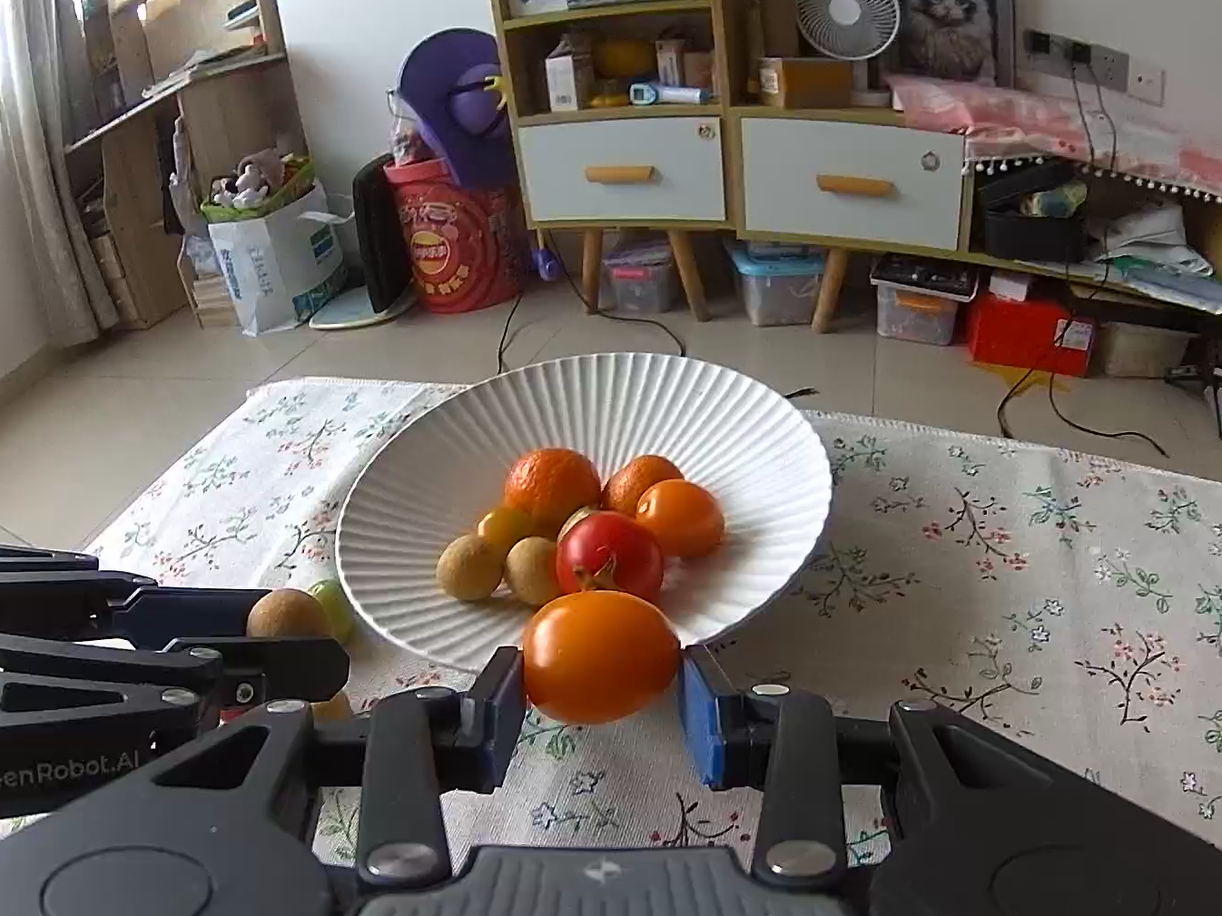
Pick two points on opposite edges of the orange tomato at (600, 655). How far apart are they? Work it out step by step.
True size ≈ 2.9 cm
Endpoints: (595, 590), (606, 722)
Apparent size = √((606 − 595)² + (722 − 590)²) = 132 px
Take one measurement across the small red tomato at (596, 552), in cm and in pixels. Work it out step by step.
True size ≈ 3.8 cm
Endpoints: (556, 549), (663, 559)
Apparent size = √((663 − 556)² + (559 − 549)²) = 107 px
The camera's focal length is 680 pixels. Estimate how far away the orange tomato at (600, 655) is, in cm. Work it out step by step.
Depth = focal length × true size / apparent size = 680 × 2.9 / 132 = 14.9 cm
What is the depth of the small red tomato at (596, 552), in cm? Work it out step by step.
Depth = focal length × true size / apparent size = 680 × 3.8 / 107 = 24.1 cm
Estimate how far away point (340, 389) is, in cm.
46.8
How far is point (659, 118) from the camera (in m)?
0.958
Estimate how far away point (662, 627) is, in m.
0.143
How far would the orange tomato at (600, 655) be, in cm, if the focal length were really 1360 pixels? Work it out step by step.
Depth = focal length × true size / apparent size = 1360 × 2.9 / 132 = 29.9 cm
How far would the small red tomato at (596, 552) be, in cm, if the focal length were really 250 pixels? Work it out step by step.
Depth = focal length × true size / apparent size = 250 × 3.8 / 107 = 8.9 cm
